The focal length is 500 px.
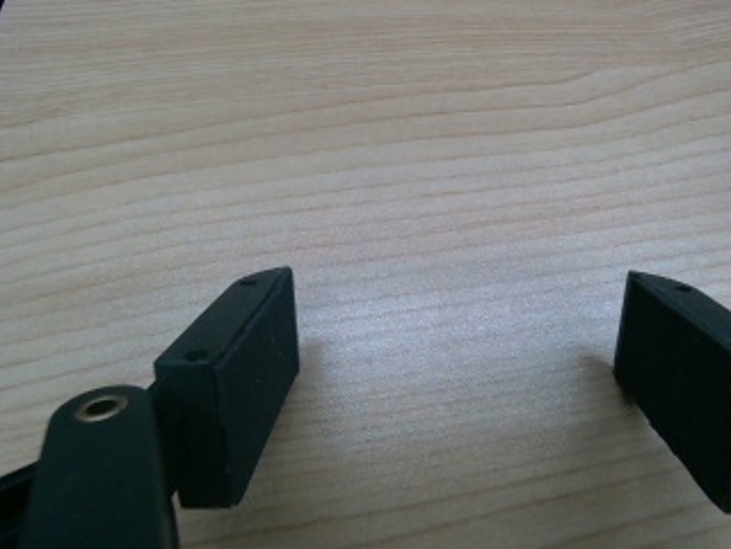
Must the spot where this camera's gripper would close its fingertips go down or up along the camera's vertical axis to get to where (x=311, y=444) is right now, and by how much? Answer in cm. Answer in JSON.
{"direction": "down", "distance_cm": 2.7}

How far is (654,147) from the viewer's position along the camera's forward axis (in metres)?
0.134

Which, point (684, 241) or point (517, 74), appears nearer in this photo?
point (684, 241)

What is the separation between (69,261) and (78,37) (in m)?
0.088

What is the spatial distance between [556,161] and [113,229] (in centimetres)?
11.9

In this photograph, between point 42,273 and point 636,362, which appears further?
point 42,273

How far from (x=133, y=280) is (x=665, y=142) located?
0.148 m

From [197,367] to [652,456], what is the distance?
3.52 inches

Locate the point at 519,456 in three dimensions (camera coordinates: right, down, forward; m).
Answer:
(0.032, 0.037, 0.098)

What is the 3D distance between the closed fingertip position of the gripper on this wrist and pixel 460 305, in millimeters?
4

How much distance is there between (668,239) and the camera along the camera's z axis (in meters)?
0.120

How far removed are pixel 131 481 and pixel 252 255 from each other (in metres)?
0.078

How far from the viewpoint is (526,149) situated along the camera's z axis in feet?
0.448

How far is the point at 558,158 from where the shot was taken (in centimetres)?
13.4

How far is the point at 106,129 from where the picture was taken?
151 mm

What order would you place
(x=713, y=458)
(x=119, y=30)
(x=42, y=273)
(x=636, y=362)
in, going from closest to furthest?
(x=713, y=458), (x=636, y=362), (x=42, y=273), (x=119, y=30)

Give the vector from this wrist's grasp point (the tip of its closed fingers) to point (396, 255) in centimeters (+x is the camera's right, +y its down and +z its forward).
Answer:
(-1.2, -1.2, 1.2)

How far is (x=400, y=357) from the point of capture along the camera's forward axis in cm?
11.1

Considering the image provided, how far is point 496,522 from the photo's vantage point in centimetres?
9.3

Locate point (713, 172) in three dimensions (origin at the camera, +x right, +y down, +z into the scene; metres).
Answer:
(0.097, -0.028, 0.128)

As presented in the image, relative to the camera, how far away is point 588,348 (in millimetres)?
108

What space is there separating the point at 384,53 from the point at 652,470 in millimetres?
138

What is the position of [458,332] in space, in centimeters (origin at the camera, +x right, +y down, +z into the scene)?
(2.1, 1.3, 11.2)

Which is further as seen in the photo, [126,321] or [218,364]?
[126,321]

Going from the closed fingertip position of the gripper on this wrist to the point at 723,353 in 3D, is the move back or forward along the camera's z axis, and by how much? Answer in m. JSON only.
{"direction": "back", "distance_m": 0.053}

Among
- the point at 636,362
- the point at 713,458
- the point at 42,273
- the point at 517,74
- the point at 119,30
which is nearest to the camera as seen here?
the point at 713,458

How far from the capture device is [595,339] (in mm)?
109
